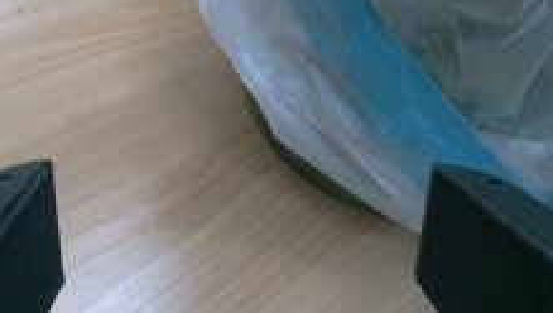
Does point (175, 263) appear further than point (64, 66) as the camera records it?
No

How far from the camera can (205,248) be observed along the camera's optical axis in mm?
241

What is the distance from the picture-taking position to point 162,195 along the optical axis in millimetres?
250

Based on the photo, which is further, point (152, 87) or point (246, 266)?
point (152, 87)

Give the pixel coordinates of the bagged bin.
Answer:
(483, 51)

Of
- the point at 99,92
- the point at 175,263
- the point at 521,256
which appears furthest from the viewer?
the point at 99,92

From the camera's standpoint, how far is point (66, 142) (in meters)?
0.252

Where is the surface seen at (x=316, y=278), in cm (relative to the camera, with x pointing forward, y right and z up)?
(24.8, 1.8, -5.6)

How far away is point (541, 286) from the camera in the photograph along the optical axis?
8.0 centimetres

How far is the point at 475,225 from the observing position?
0.095 meters

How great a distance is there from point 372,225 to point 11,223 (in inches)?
8.43

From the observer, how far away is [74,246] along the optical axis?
8.81 inches

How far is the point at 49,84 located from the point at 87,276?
106 millimetres

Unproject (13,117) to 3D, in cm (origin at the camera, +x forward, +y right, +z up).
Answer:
(25.2, -12.5, 1.9)

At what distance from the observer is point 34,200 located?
0.090 meters

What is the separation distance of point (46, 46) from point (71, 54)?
0.014 m

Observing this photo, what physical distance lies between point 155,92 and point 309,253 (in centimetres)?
11.5

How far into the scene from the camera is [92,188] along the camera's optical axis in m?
0.242
